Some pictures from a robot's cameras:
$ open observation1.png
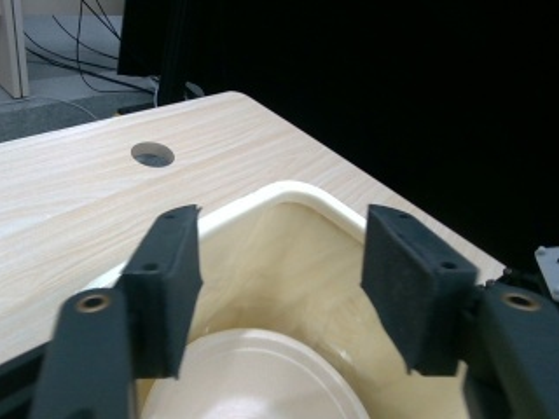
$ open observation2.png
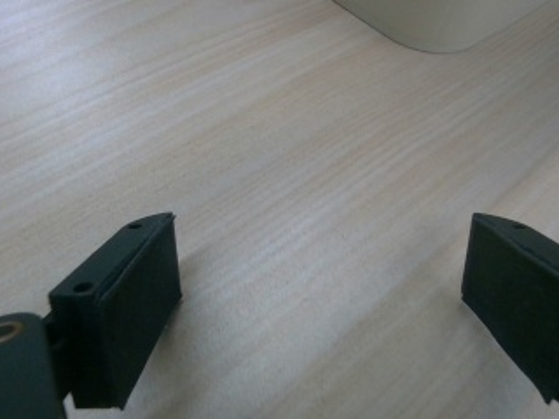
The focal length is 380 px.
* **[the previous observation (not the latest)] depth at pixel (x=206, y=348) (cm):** 23
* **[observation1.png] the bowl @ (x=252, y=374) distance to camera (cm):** 24
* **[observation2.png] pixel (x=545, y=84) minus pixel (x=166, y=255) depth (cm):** 7
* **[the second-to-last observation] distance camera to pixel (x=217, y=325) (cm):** 25
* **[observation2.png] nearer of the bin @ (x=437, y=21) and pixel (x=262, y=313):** pixel (x=262, y=313)
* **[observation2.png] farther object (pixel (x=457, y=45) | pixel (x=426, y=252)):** pixel (x=457, y=45)
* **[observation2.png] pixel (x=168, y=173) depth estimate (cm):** 12
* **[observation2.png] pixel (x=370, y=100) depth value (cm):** 14
